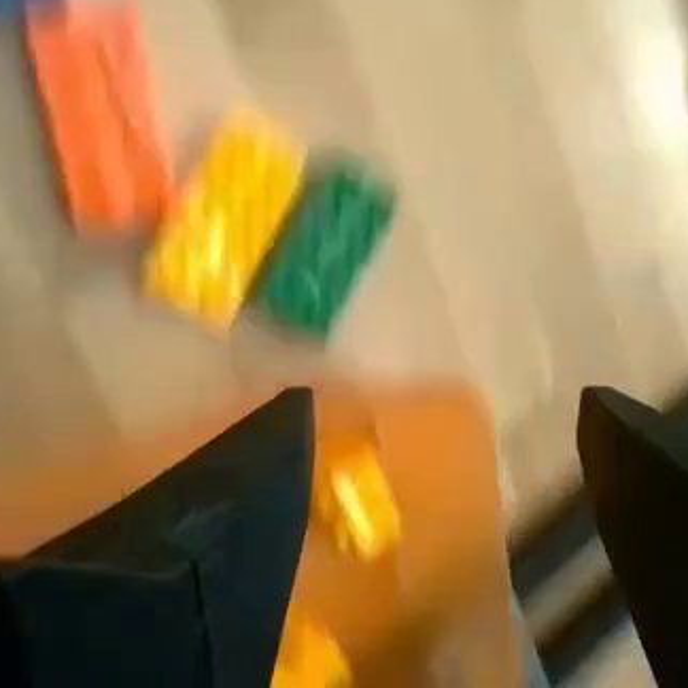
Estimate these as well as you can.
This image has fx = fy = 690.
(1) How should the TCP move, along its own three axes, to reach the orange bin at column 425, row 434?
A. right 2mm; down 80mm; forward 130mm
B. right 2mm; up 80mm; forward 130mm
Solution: A
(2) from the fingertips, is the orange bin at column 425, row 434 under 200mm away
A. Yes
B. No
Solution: A
